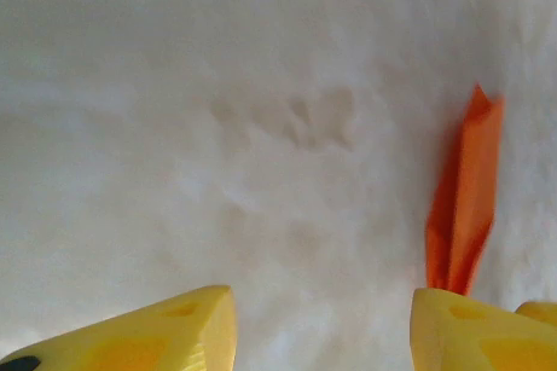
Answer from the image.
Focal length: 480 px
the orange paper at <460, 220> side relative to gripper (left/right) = right
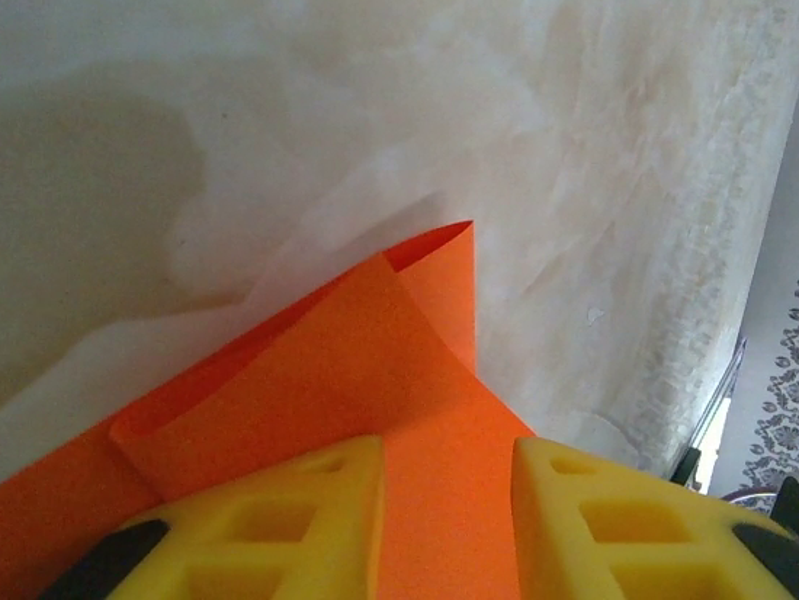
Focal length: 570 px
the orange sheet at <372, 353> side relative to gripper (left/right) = left
